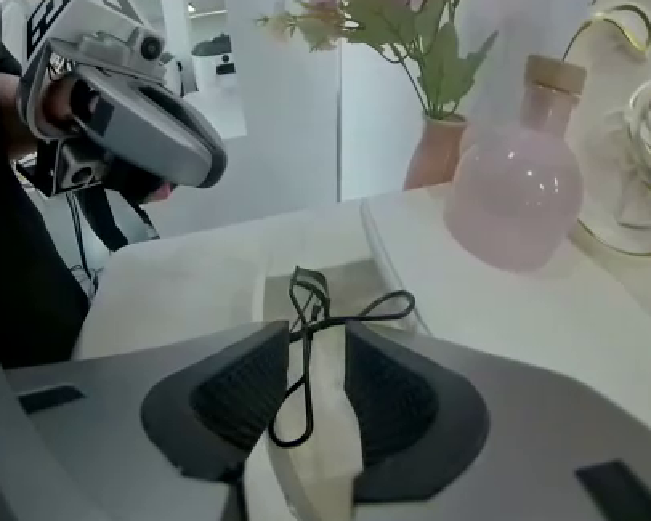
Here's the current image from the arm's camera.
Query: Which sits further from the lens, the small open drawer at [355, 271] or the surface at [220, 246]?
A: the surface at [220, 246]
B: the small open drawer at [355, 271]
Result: A: the surface at [220, 246]
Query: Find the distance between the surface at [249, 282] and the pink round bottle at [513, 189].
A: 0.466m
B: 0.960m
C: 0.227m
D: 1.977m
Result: C: 0.227m
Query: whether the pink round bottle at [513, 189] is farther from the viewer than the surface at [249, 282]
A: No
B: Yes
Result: A: No
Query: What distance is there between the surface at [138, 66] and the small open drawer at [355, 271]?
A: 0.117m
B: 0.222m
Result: B: 0.222m
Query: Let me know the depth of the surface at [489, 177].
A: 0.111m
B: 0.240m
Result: A: 0.111m
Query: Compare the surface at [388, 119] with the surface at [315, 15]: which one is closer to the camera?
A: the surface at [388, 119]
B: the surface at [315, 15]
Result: B: the surface at [315, 15]
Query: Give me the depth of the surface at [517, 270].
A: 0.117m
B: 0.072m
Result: A: 0.117m
